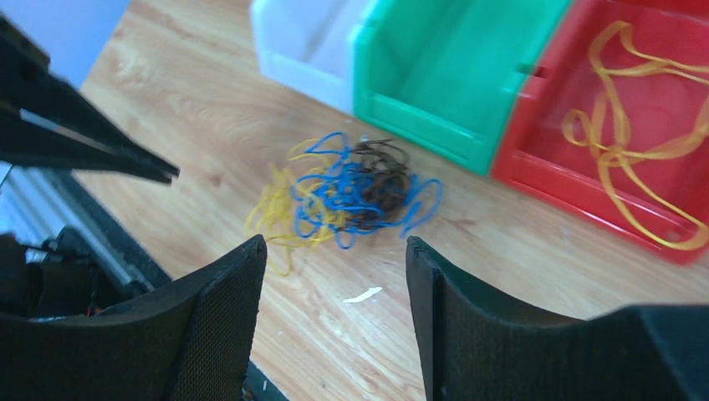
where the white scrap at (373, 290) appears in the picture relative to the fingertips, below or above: below
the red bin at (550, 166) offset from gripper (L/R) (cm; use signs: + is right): 13
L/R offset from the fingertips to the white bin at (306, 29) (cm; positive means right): -4
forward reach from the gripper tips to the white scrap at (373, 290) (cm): 5
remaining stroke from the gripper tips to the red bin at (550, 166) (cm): 8
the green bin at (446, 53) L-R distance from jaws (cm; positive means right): 9
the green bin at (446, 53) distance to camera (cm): 32
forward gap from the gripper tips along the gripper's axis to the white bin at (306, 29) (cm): 29
